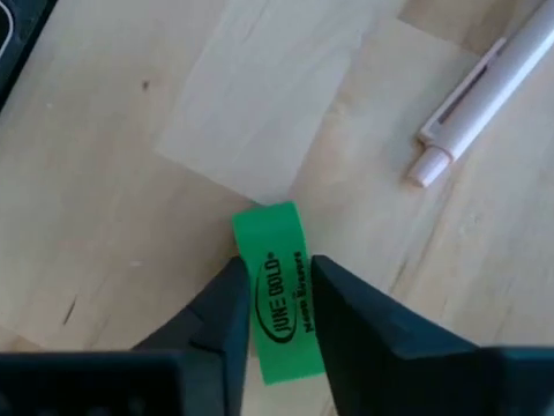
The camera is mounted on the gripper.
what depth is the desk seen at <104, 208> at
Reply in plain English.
The image puts the desk seen at <104, 208> at a depth of 4.3 inches.
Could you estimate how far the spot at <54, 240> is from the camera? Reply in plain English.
Along the camera's viewing axis, the spot at <54, 240> is 4.2 inches out.
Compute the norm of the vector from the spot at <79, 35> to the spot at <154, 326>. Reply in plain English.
The vector from the spot at <79, 35> to the spot at <154, 326> has a length of 3.6 inches.
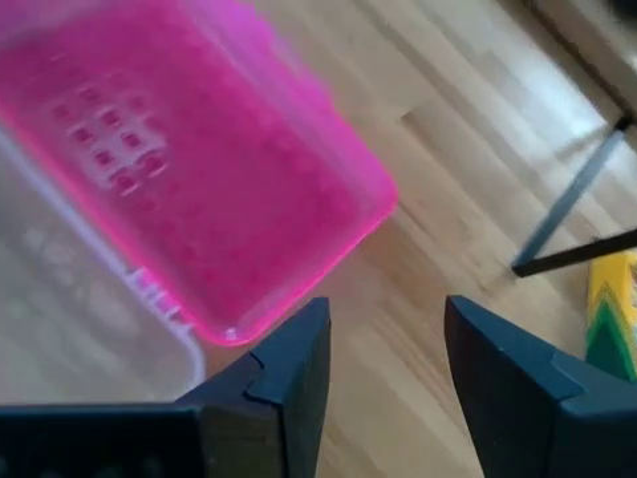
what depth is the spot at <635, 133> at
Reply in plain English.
The image puts the spot at <635, 133> at a depth of 14.1 inches.
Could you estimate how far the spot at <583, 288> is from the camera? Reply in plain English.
Along the camera's viewing axis, the spot at <583, 288> is 11.9 inches out.
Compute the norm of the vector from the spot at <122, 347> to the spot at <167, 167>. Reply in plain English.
The vector from the spot at <122, 347> to the spot at <167, 167> has a length of 3.9 inches.
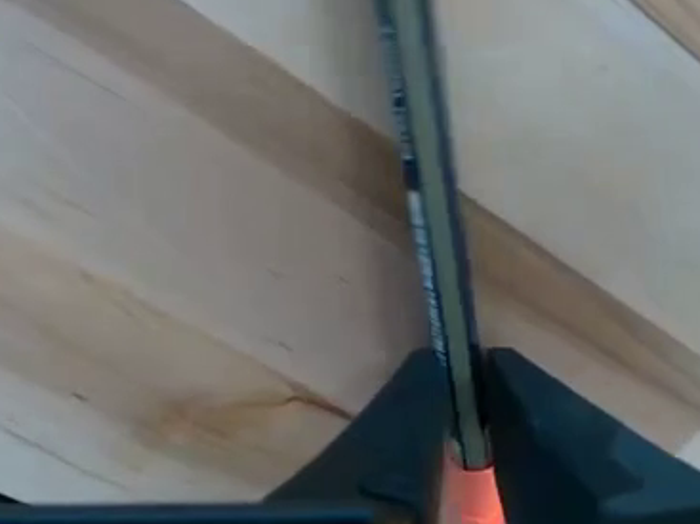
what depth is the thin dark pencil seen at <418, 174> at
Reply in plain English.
The image puts the thin dark pencil seen at <418, 174> at a depth of 3.6 inches.
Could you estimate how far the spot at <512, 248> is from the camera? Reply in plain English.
Along the camera's viewing axis, the spot at <512, 248> is 4.0 inches out.
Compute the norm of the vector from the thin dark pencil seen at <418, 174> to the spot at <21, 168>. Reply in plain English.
The vector from the thin dark pencil seen at <418, 174> to the spot at <21, 168> has a length of 2.4 inches.
